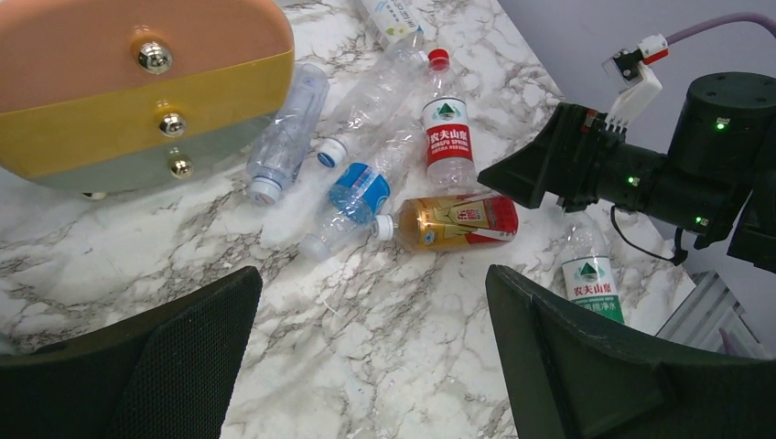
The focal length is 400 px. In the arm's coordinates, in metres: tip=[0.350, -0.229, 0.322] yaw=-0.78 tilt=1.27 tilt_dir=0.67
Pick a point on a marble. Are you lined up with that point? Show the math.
Marble: at (370, 361)
Spot straight below the gripper: (280, 342)
Error right in the picture ≈ 0.100 m
Error up in the picture ≈ -0.018 m
Picture right, in the arm's axes = (cos(yaw), sin(yaw)) = (cos(-0.78), sin(-0.78)) = (0.711, -0.703)
Picture up, in the arm's axes = (-sin(yaw), cos(yaw)) = (0.703, 0.711)
Move = error right · picture right + error up · picture up = 0.100 · (0.711, -0.703) + (-0.018) · (0.703, 0.711) = (0.058, -0.083) m
Goal = tip + move = (0.350, -0.229) + (0.058, -0.083) = (0.408, -0.312) m
Distance to move = √(0.058² + (-0.083)²) = 0.101 m
Lined up (within 0.02 m)? 0.101 ≥ 0.02, so no
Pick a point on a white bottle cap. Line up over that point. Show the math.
White bottle cap: at (265, 187)
Spot straight below the gripper: (280, 342)
Error right in the picture ≈ -0.034 m
Error up in the picture ≈ 0.154 m
Picture right, in the arm's axes = (cos(yaw), sin(yaw)) = (cos(-0.78), sin(-0.78)) = (0.711, -0.703)
Picture up, in the arm's axes = (-sin(yaw), cos(yaw)) = (0.703, 0.711)
Move = error right · picture right + error up · picture up = -0.034 · (0.711, -0.703) + 0.154 · (0.703, 0.711) = (0.084, 0.133) m
Goal = tip + move = (0.350, -0.229) + (0.084, 0.133) = (0.434, -0.096) m
Distance to move = √(0.084² + 0.133²) = 0.157 m
Already lined up (within 0.02 m)? 0.157 ≥ 0.02, so no
